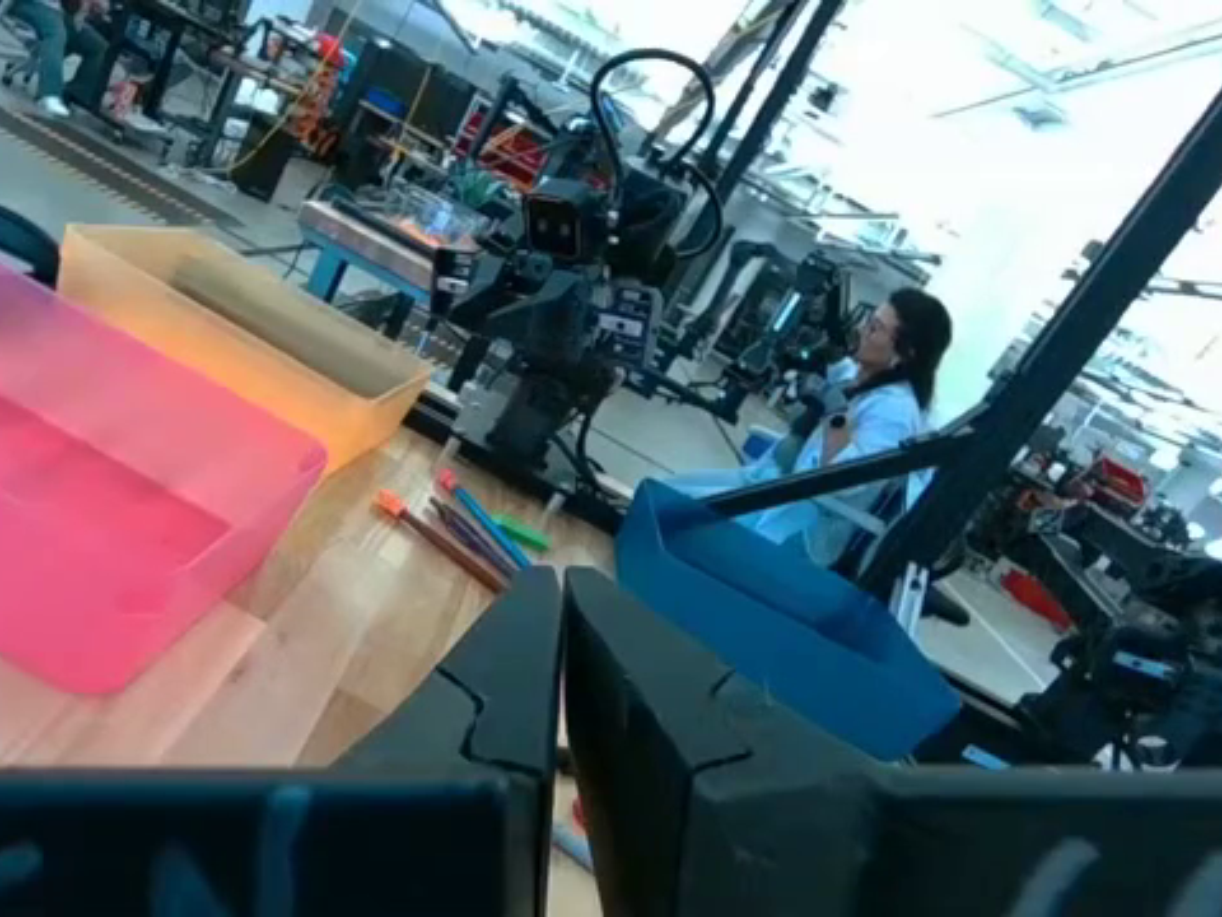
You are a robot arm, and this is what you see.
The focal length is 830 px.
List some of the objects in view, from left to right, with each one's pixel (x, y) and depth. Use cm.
1. yellow plastic bin: [184, 294], 74.6 cm
2. blue plastic bin: [826, 648], 57.6 cm

